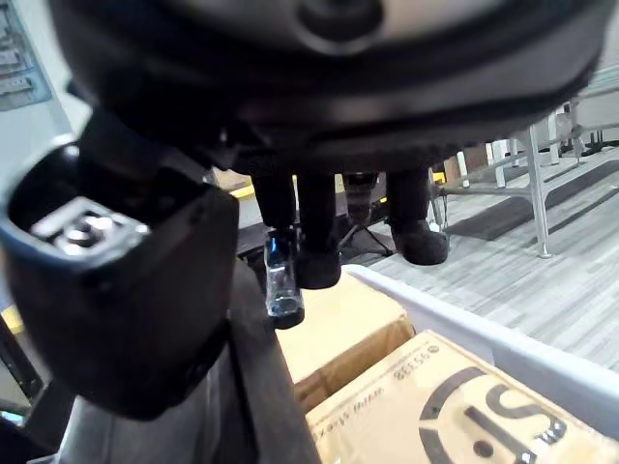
> If I'm looking through this camera, how far away is the spot at [240, 439]? Use centimeters. Round it. Format: JSON
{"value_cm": 6}
> Give the depth of the spot at [414, 324] relative to the camera. Use centimeters. Round it. Format: JSON
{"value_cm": 29}
> Distance of the spot at [418, 346] from the lens? Use centimeters. Round it. Format: JSON
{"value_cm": 23}
> please estimate depth for the spot at [371, 62]
Use centimeters. Round it. Format: JSON
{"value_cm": 4}
> how far is the spot at [329, 273] from the spot at [573, 435] in real life
Use centimeters. Round it. Format: JSON
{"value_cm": 16}
> Which object, the spot at [329, 273] or the spot at [530, 448], has more distance to the camera? Format: JSON
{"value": "spot at [530, 448]"}
